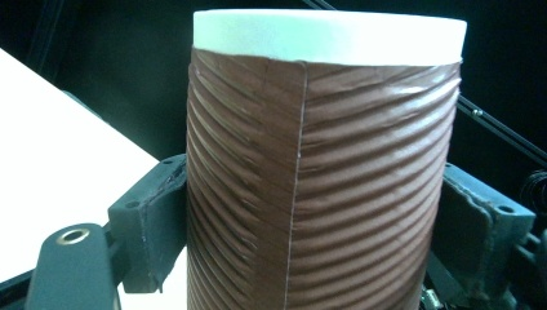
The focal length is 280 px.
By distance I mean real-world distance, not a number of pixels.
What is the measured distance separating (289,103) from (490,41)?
109.8cm

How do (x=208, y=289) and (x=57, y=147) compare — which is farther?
(x=57, y=147)

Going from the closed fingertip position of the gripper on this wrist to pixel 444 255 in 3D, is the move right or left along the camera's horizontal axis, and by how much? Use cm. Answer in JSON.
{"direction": "right", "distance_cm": 3.6}

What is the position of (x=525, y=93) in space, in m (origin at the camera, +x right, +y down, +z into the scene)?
(0.789, -0.193, 0.870)

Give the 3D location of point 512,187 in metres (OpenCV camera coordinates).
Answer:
(0.807, 0.110, 0.937)

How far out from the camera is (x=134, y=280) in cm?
6.9

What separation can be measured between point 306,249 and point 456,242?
44mm

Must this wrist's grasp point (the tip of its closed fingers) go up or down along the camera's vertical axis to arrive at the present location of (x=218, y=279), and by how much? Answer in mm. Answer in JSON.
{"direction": "down", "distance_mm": 21}

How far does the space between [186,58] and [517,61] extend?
1069mm

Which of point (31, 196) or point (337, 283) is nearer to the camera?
point (337, 283)

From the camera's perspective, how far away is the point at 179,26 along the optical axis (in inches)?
37.94

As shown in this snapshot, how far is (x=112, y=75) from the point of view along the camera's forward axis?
1.05m

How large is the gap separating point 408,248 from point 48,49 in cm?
136.4

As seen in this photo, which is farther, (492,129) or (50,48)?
(50,48)

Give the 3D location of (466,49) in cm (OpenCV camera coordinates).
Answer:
(60.4, -33.0, 87.0)

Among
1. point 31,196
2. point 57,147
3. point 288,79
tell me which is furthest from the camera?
point 57,147

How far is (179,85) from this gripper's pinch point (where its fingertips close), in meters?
1.00

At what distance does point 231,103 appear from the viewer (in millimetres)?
54

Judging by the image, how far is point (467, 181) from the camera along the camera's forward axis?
7.4 centimetres

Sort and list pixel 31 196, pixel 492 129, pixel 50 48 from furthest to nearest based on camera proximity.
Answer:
1. pixel 50 48
2. pixel 492 129
3. pixel 31 196

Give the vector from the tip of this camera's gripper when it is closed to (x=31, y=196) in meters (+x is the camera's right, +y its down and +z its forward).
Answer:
(-0.224, 0.029, 0.132)

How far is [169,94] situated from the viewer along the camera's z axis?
1031mm

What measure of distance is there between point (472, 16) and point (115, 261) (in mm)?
1111

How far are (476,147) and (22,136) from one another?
3.717ft

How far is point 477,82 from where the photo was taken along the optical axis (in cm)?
88.4

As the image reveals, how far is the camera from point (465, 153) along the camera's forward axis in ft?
3.07

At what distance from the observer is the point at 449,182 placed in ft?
0.24
